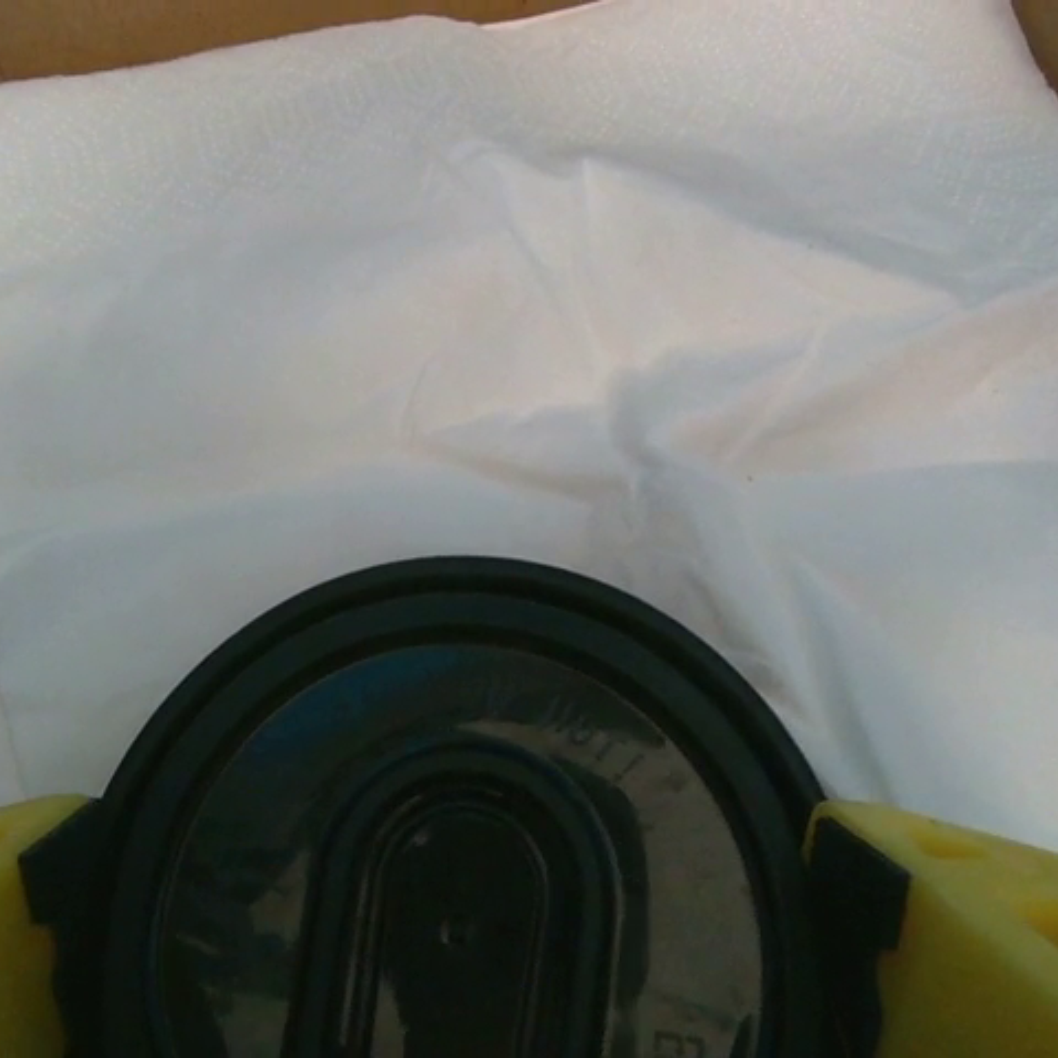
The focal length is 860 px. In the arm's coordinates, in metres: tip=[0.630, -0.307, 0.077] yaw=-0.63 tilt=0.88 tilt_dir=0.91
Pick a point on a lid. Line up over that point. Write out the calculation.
Lid: pixel (463, 810)
Spot straight below the gripper: (452, 842)
Offset right in the picture ~ 0.001 m
Offset up in the picture ~ 0.002 m
Picture right, in the arm's axes = (cos(yaw), sin(yaw)) = (cos(-0.63), sin(-0.63)) = (0.808, -0.589)
Picture up, in the arm's axes = (-sin(yaw), cos(yaw)) = (0.589, 0.808)
Move = offset right * picture right + offset up * picture up = 0.001 * (0.808, -0.589) + 0.002 * (0.589, 0.808) = (0.002, 0.001) m
Goal = tip + move = (0.630, -0.307) + (0.002, 0.001) = (0.632, -0.306) m
Distance to move = sqrt(0.002**2 + 0.001**2) = 0.002 m
Lined up before moving (within 0.02 m)? 0.002 < 0.02, so yes
